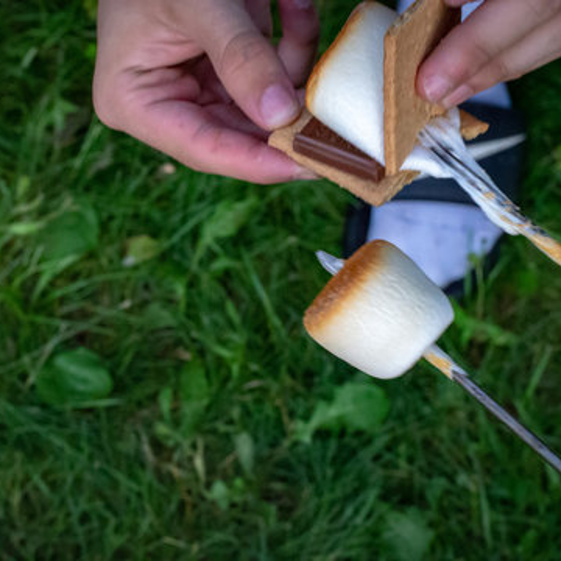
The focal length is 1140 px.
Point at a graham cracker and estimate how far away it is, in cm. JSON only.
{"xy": [354, 181], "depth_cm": 38.5}
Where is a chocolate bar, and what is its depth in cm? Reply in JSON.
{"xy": [335, 151], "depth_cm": 37.9}
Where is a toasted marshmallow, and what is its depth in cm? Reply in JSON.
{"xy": [379, 312], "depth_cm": 35.9}
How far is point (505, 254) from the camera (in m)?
0.526
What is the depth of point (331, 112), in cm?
37.3
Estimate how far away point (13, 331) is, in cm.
53.5
